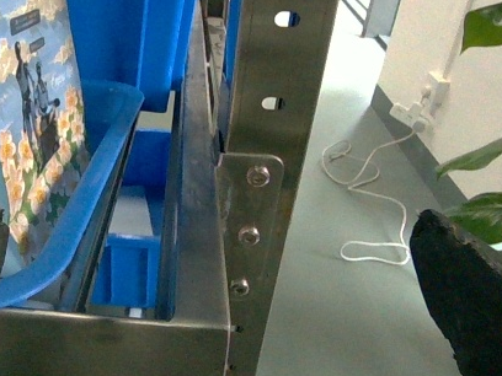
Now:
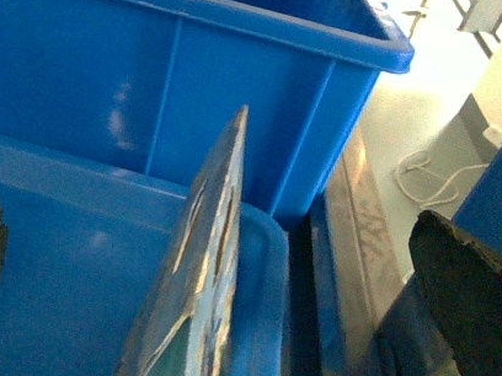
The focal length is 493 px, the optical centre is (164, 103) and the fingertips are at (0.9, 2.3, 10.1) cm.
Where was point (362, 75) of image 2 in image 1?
out of view
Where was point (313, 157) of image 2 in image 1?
[162, 29]
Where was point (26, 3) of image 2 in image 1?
out of view
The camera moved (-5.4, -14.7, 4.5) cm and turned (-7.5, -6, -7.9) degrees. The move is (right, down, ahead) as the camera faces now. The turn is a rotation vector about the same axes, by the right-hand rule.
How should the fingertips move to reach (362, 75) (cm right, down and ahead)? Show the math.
In image 1: out of view, so can't triangulate
Depth by eye ≈ 31.0 cm
Right of the camera = (x - centre x) · depth / focal length = (362 - 164) · 31.0 / 493 = 12.5 cm
Down from the camera = (y - centre y) · depth / focal length = (75 - 103) · 31.0 / 493 = -1.8 cm
From the fingertips = (right, down, depth) - fingertips = (12.5, -1.8, 31.0) - (0.9, 2.3, 10.1) = (11.6, -4.1, 20.9) cm
Between the fingers? no
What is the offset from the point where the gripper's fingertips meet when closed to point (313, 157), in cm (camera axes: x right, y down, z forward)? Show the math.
In image 1: (162, 29)
Lens distortion: small
Corrected for the turn = (162, 29) rotated by (7.5, 6, 7.9) degrees = (230, -35)
Disparity in y = -35 - 157 = -192 px
Pixels from centre = -35 - 103 = -138 px
Depth = (focal length · move down - pixels from centre · move ahead) / disparity = (493 · (-14.7) - (-138) · 4.5) / (-192) = (-7247.1 - (-621)) / (-192) = -6626.1 / (-192) = 34.5 cm
Right of the camera = (x - centre x) · depth / focal length = (313 - 164) · 34.5 / 493 = 10.4 cm
Down from the camera = (y - centre y) · depth / focal length = (157 - 103) · 34.5 / 493 = 3.8 cm
From the fingertips = (right, down, depth) - fingertips = (10.4, 3.8, 34.5) - (0.9, 2.3, 10.1) = (9.5, 1.5, 24.4) cm
Between the fingers? no
